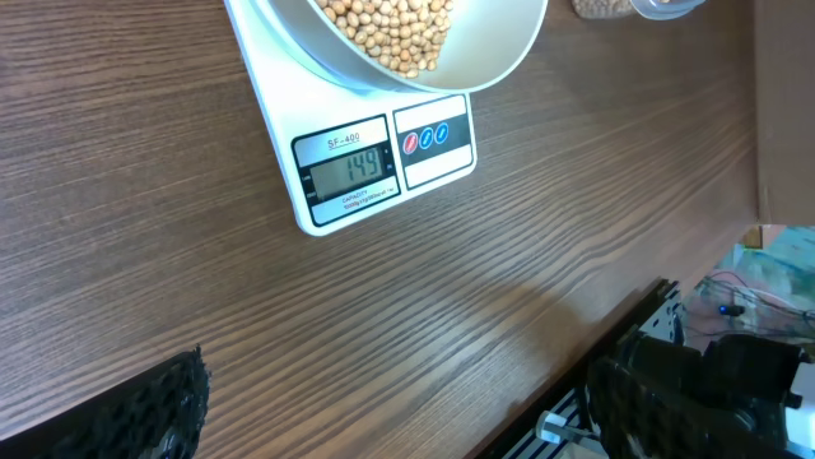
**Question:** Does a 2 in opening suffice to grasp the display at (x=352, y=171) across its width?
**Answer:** Yes.

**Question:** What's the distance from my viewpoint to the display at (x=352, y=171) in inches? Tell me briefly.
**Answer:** Estimated at 10.2 in.

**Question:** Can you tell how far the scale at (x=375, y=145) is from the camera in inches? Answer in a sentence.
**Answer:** The depth is 10.5 in.

